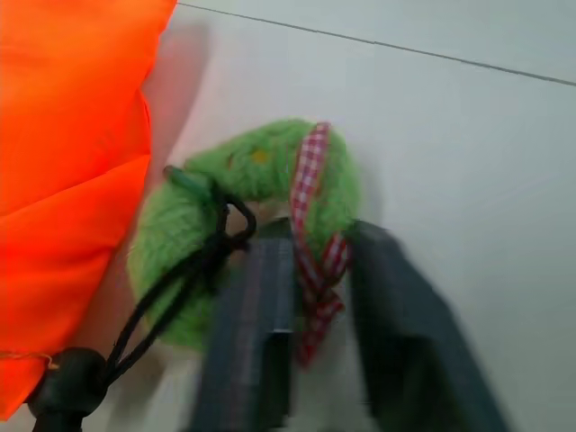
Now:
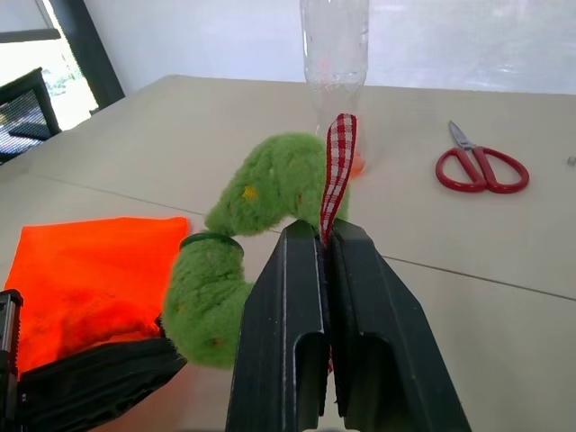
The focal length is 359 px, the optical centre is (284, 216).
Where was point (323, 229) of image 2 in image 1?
on the gripper
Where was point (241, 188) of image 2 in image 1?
moved
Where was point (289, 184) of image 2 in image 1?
moved
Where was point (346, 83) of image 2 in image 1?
out of view
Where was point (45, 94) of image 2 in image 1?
out of view
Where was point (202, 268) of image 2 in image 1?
moved
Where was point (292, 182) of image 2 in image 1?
moved
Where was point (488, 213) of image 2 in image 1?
out of view
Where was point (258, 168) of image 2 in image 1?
moved
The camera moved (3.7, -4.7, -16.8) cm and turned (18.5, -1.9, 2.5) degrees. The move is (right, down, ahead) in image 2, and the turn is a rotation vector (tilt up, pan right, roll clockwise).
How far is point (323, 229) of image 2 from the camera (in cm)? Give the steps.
Same point in image 1: it moves with the camera, so can't triangulate
Estimated depth ≈ 9.7 cm
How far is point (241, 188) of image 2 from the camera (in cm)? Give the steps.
Same point in image 1: it moved, so can't triangulate
Estimated depth ≈ 11.8 cm
